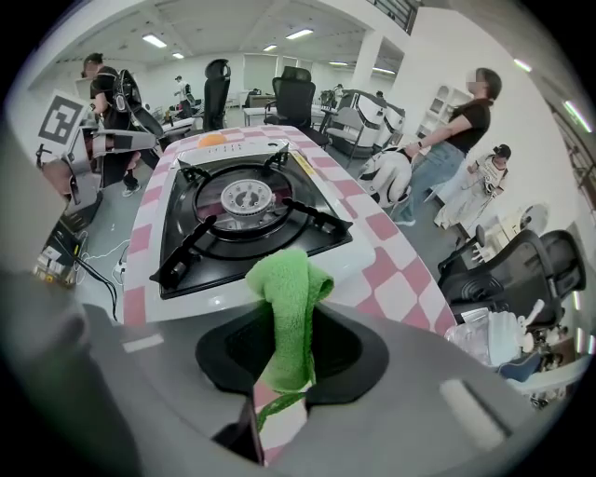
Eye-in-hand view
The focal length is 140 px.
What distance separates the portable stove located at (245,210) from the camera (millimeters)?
163 millimeters

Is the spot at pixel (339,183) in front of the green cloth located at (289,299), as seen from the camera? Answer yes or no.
No

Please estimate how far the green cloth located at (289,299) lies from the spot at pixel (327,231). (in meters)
0.099 meters

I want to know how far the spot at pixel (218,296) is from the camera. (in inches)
4.2 inches

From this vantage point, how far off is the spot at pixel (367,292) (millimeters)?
211 millimeters

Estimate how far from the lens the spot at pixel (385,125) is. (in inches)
75.0 inches

